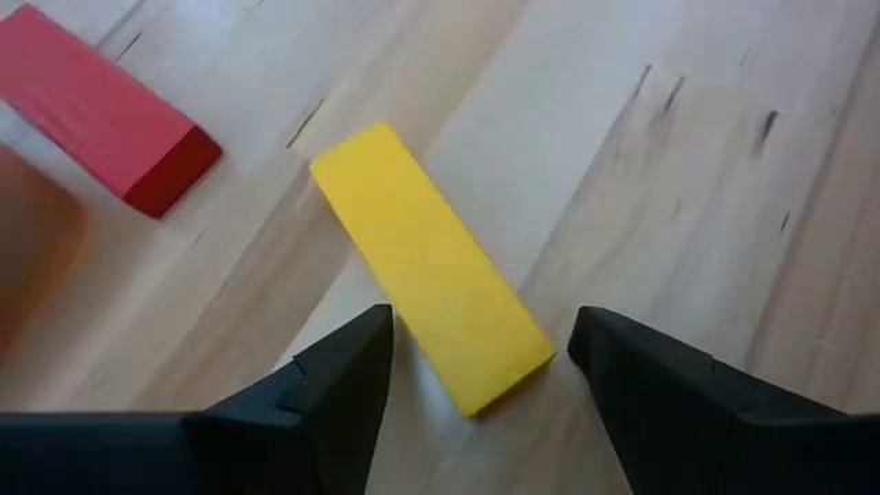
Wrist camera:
### Gripper needs to face the red block at [120, 131]. What's the shift across and up/down, in cm? Round it. Leave out the unit. Use signs: + is left and down.
[9, -5]

### Fingertips to the yellow block at [484, 344], what's the distance, in cm? Round it. Leave out the unit.
2

